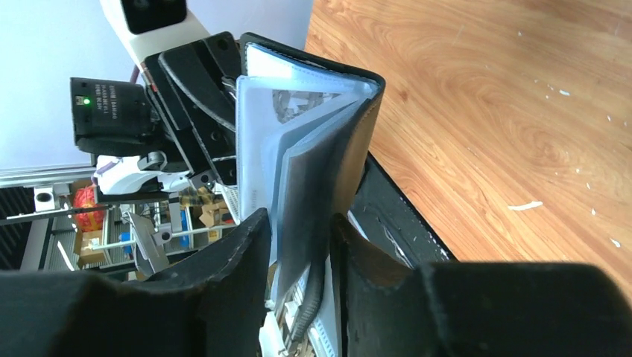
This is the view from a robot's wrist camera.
Estimate the true distance between point (43, 49) and point (347, 132). Give it in millimeters. Roughly is fine. Tell me briefly.
About 722 mm.

What's the range from the camera to point (347, 132) in millimeters? Roughly is fine. Answer in a sentence.
That's 120 mm.

Please give distance of point (139, 133) from point (405, 255). Give it in millimeters. Roughly is fine. Tell me briefly.
Straight line: 377 mm.

Guess how far point (43, 49) is from the lens. Give it in millimeters. Roughly is fine. Tell me briefly.
Approximately 584 mm.

What depth would a depth sensor at the camera report for point (83, 117) in millimeters? Roughly is fine. Tell me briefly.
About 246 mm from the camera.

